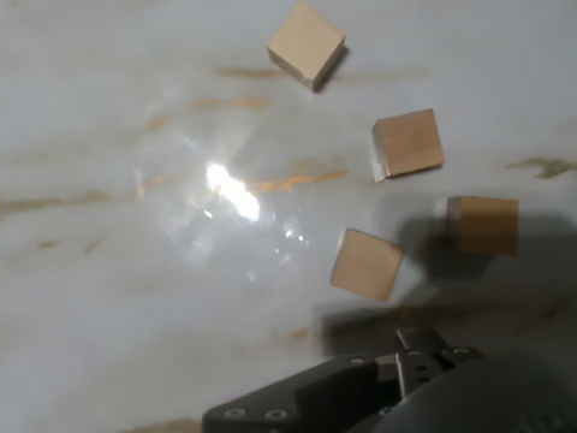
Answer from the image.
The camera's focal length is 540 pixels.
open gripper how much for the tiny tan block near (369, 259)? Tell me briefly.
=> It measures about 31 mm.
